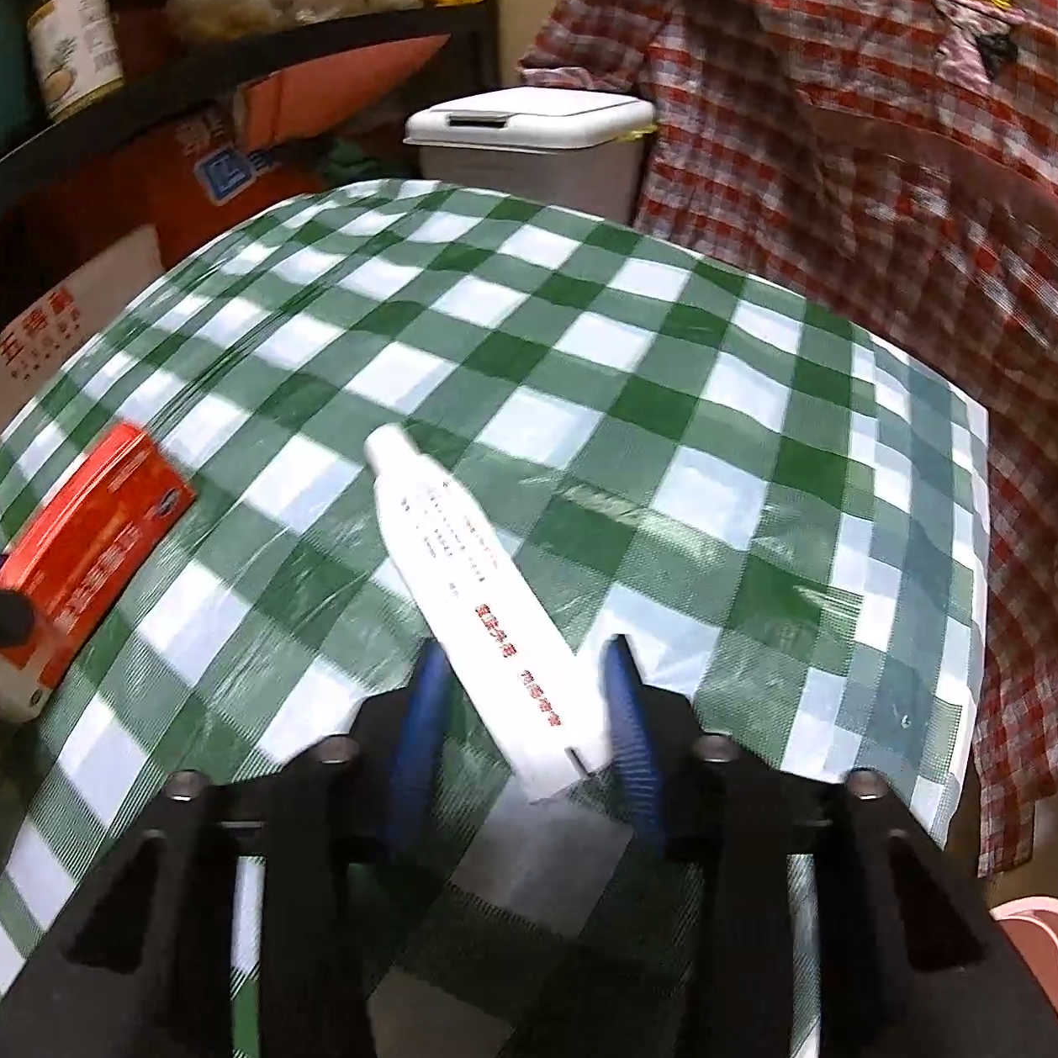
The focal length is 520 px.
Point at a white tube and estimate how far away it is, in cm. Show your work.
Location: (457, 567)
Edge pixels: (432, 632), (522, 579)
Apparent size = sqrt((522 - 432)^2 + (632 - 579)^2) = 104 px
True size: about 2.7 cm
Depth = focal length * true size / apparent size = 520 * 2.7 / 104 = 13.5 cm
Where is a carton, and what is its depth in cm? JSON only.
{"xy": [96, 542], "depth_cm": 12.4}
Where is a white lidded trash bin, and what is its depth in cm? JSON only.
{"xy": [525, 146], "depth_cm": 34.8}
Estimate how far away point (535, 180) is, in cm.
37.8
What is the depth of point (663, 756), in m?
0.08
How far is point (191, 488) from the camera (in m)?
0.16
